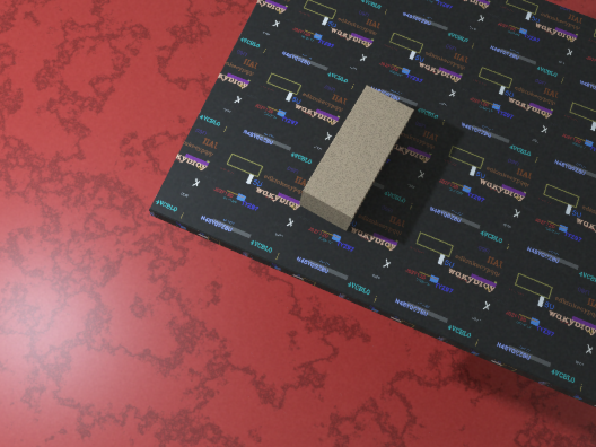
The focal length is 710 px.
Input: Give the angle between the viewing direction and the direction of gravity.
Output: 18°.
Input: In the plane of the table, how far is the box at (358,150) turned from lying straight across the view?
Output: 61°.
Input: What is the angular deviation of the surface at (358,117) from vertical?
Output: 90°.
